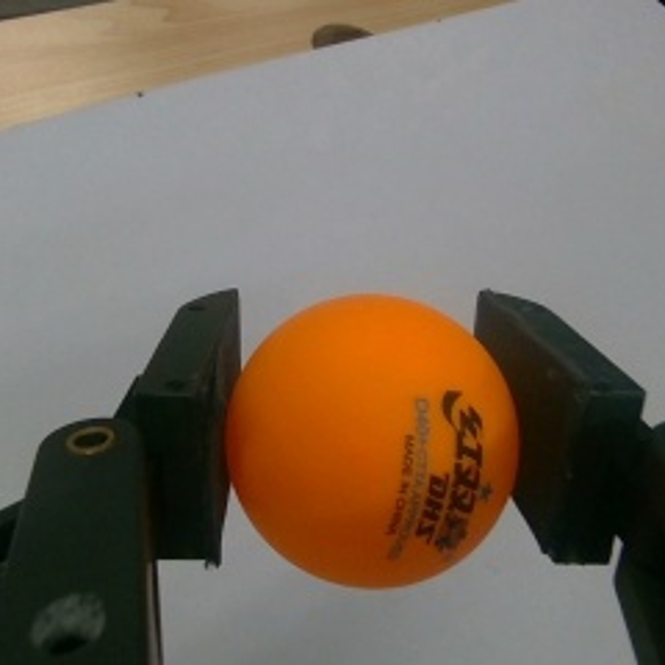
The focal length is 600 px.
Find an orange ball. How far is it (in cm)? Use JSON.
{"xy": [372, 414], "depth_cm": 7.7}
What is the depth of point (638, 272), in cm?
28.5
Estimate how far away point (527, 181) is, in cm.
30.4
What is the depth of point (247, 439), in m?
0.08
